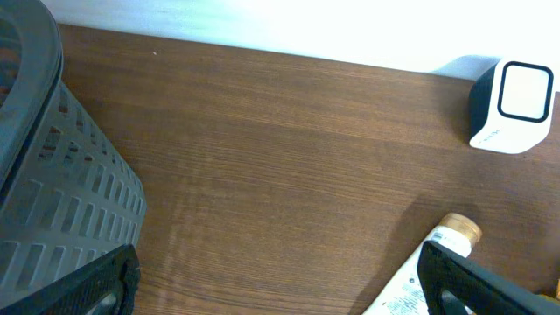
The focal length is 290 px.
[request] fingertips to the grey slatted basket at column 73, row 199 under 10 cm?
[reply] Nope
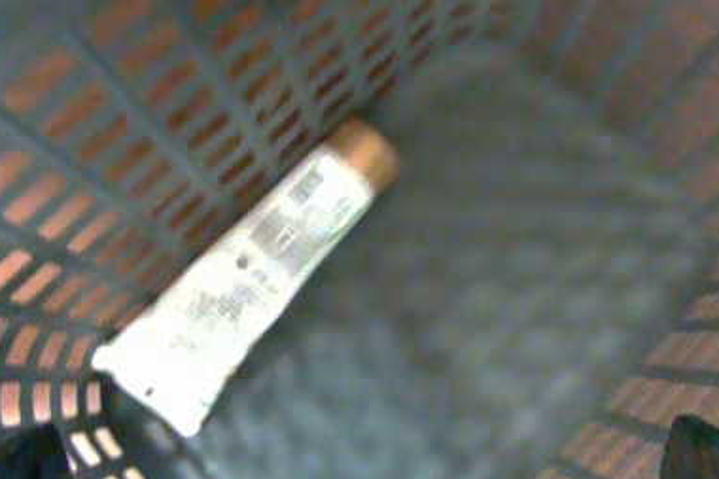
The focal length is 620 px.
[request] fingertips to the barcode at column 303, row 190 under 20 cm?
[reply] Nope
